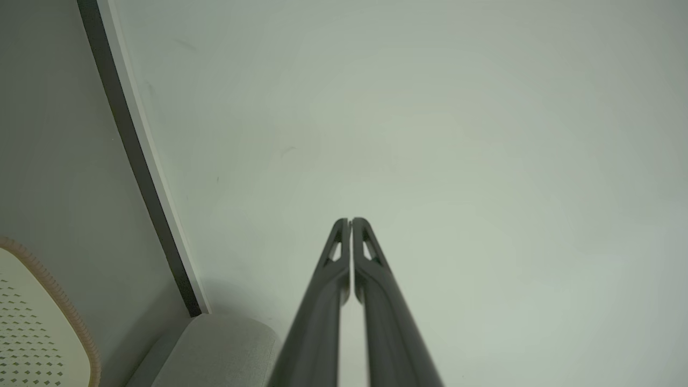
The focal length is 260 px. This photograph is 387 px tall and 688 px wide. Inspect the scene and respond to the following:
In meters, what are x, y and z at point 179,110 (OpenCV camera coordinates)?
(-0.346, -0.201, 0.545)

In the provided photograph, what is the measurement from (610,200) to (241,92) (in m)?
0.881

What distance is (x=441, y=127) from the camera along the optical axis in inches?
21.71

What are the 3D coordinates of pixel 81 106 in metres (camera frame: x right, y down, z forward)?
(-0.492, -0.187, 0.468)

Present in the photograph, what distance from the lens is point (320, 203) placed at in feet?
2.106

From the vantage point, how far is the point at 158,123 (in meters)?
0.557

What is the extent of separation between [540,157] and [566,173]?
0.081m

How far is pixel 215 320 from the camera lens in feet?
2.211

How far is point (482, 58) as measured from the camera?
48.9cm

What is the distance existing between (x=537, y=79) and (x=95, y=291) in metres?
0.977

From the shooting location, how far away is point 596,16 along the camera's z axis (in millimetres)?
442

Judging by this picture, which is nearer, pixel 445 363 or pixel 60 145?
pixel 60 145

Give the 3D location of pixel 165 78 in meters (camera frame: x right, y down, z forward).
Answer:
(-0.360, -0.257, 0.516)

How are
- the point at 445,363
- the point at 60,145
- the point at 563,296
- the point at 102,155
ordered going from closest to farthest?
the point at 60,145 < the point at 102,155 < the point at 563,296 < the point at 445,363

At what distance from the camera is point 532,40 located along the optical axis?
470mm

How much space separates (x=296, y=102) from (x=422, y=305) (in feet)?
2.181

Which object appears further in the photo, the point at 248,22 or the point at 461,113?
the point at 461,113

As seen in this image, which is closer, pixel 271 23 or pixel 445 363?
pixel 271 23

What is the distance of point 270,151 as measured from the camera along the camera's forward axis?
583 mm

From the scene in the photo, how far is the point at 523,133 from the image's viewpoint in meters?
0.548

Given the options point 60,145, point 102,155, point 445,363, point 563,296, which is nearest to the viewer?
point 60,145

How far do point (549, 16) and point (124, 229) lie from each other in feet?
3.168

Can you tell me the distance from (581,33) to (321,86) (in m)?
0.497
